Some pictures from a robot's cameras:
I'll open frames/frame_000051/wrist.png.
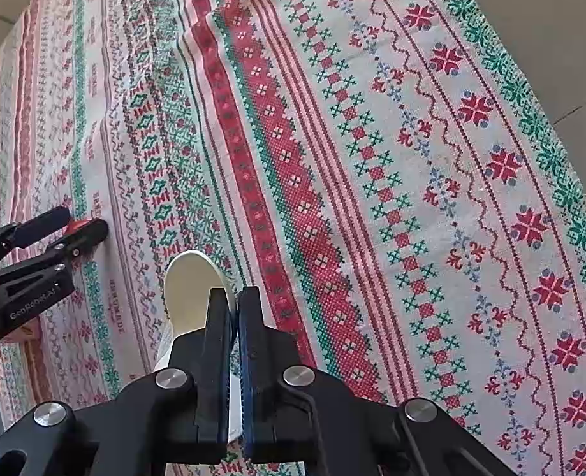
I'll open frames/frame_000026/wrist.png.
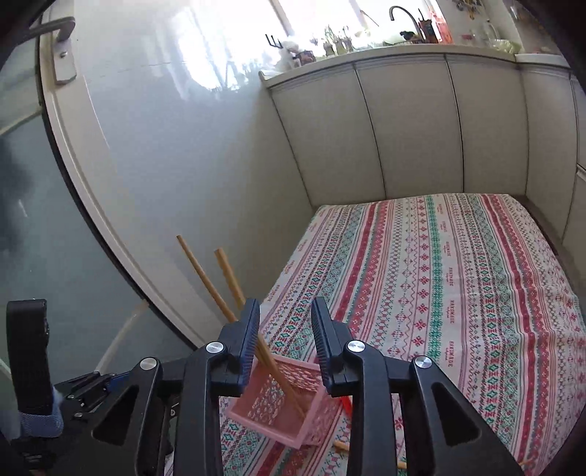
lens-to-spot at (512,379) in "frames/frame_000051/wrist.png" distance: 5.8 inches.
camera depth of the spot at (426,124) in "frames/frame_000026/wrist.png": 27.5 inches.
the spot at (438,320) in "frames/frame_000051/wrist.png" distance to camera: 6.6 inches.
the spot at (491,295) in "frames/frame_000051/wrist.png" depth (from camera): 6.2 inches.
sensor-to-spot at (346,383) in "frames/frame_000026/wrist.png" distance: 2.5 inches.
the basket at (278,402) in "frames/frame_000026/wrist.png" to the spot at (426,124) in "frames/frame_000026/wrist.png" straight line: 40.8 inches.
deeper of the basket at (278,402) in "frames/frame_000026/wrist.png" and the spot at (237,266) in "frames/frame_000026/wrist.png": The spot at (237,266) in "frames/frame_000026/wrist.png".
